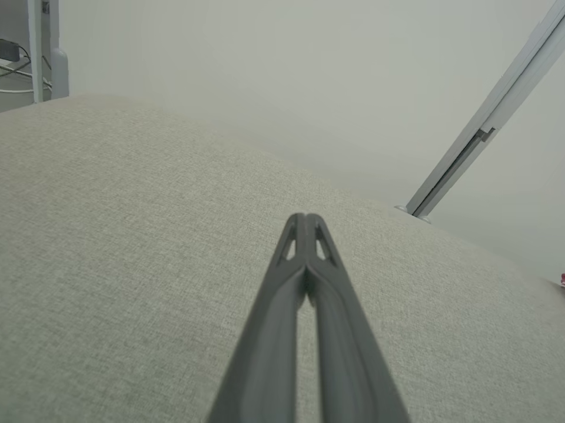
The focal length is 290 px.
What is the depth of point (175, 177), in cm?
29.9
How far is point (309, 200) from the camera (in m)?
0.363
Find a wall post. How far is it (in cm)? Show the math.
Pixel: (484, 128)
Opposite edges: (488, 94), (513, 113)
Apparent size = sqrt((513 - 488)**2 + (113 - 94)**2) = 31 px
Actual size ~ 7.1 cm
Depth = focal length * actual size / apparent size = 290 * 7.1 / 31 = 66.4 cm
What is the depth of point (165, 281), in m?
0.203
